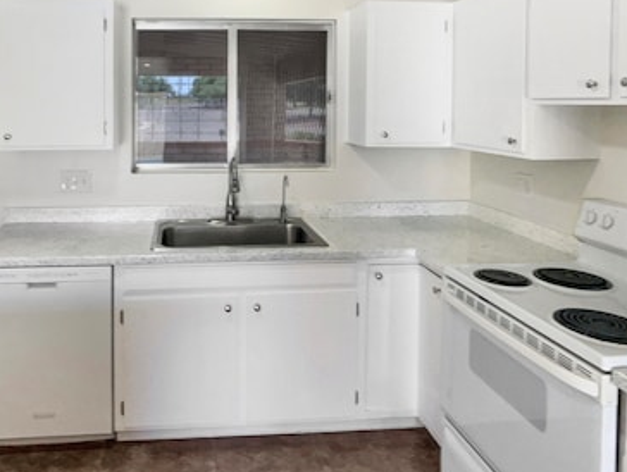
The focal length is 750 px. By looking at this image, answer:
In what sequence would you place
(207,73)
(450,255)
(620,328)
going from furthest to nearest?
(207,73)
(450,255)
(620,328)

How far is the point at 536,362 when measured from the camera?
1993 millimetres

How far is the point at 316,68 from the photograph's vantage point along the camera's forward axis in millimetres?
4043

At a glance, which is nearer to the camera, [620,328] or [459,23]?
[620,328]

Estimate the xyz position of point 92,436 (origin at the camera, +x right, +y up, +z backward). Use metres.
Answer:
(-0.93, -0.85, -3.30)

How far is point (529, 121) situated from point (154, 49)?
210cm

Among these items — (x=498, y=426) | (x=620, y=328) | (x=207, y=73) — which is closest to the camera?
(x=620, y=328)

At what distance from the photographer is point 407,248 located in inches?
128

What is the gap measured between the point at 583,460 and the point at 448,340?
1016 mm

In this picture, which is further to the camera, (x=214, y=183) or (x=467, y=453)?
(x=214, y=183)

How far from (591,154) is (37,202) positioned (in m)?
2.72

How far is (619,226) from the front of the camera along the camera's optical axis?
248 centimetres

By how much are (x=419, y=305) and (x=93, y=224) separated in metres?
1.72

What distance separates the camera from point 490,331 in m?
2.32

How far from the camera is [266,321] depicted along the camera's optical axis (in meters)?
3.25

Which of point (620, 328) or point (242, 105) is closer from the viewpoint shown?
point (620, 328)

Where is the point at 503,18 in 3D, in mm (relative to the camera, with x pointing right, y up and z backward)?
(750, 859, -2879)

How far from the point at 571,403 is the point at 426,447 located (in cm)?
155

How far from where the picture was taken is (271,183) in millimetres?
4037

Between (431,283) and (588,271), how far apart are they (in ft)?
2.27

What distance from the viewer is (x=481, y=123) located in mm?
3152

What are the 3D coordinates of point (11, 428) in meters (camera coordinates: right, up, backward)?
(-1.25, -0.80, -3.25)

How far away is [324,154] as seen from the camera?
4087mm
